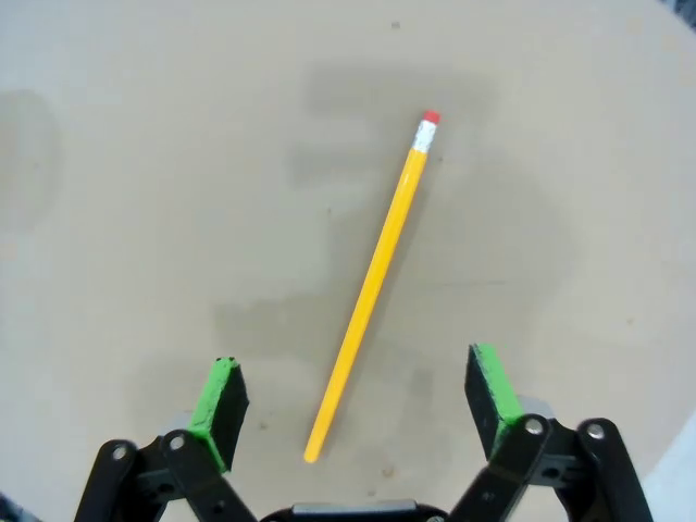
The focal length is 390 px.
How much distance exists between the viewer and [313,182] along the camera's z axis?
0.540ft

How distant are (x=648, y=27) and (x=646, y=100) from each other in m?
0.04

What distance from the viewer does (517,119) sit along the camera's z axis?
6.08 inches

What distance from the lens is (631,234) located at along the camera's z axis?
16.7 centimetres

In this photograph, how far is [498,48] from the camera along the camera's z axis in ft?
0.48

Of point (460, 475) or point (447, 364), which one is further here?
point (460, 475)

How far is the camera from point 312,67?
0.15m

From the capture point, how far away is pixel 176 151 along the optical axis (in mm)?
161

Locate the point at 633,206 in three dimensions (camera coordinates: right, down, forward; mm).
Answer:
(145, -32, 163)

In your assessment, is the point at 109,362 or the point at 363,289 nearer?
the point at 363,289

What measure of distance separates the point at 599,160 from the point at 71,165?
0.861ft

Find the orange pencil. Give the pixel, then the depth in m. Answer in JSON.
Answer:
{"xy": [372, 281], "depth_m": 0.172}

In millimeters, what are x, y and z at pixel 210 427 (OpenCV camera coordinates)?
(-38, 44, 98)

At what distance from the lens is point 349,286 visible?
178mm

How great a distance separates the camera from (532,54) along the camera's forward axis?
14.6 centimetres

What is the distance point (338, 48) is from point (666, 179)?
180 mm

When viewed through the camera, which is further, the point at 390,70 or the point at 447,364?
the point at 447,364
